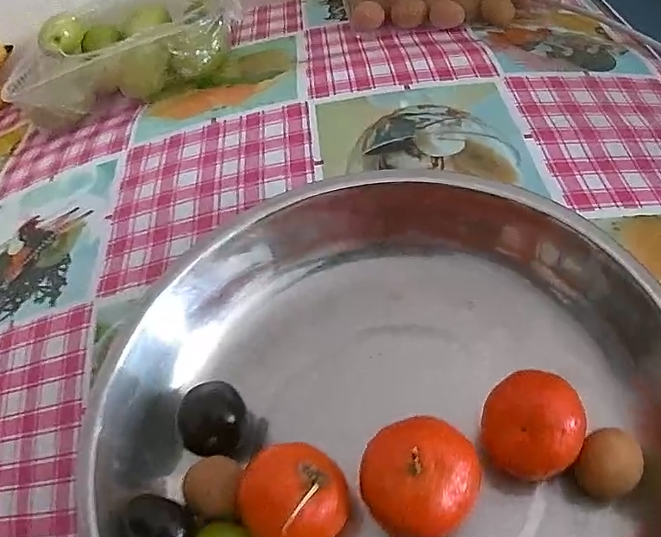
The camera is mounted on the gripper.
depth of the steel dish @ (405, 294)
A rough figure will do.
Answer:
The camera is 9 in from the steel dish @ (405, 294).
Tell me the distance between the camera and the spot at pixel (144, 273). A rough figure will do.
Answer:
Estimated at 10 in.
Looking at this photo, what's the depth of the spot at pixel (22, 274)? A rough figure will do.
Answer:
I'd estimate 11 in.
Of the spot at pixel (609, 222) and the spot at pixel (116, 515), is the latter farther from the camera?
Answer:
No
